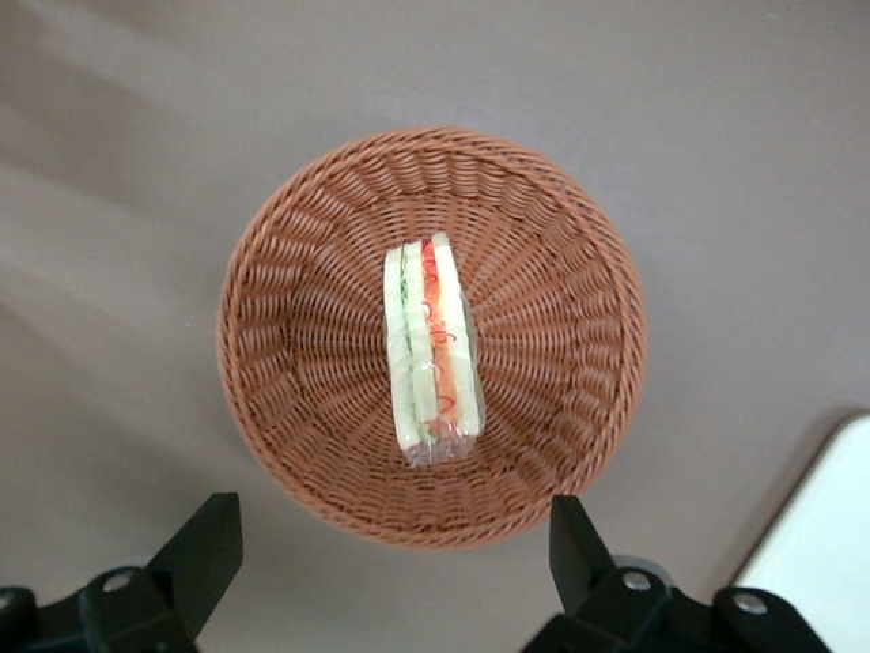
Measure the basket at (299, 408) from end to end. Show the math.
Physical span ≈ 28.9 cm
Edge pixels: (218, 338), (645, 338)
Span in the image = 645 - 218 = 427 px
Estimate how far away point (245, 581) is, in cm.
45.7
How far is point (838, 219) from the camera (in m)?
0.385
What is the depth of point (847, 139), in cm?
37.5
